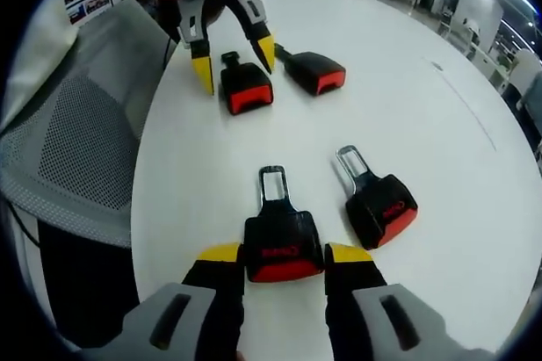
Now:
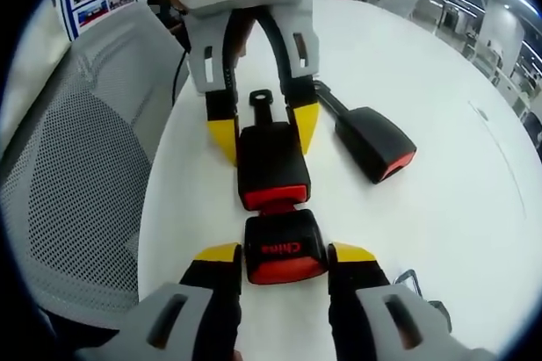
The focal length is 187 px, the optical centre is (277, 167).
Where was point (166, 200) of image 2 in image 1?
[161, 129]
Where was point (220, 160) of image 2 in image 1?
[202, 97]
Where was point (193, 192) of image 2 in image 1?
[182, 119]
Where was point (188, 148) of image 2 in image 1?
[177, 96]
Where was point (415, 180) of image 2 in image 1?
[354, 98]
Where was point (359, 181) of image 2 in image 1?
[304, 98]
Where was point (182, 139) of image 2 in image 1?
[172, 92]
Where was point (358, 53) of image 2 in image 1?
[312, 23]
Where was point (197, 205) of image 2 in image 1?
[185, 125]
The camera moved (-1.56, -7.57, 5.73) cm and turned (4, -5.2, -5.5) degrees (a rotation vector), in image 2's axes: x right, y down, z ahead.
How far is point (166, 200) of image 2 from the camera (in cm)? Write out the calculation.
Same point in image 1: (161, 129)
Lens distortion: too large to triangulate
Depth by eye ~ 15.0 cm
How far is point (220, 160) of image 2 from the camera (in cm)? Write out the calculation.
Same point in image 1: (202, 97)
Lens distortion: too large to triangulate
Depth by eye ~ 17.2 cm
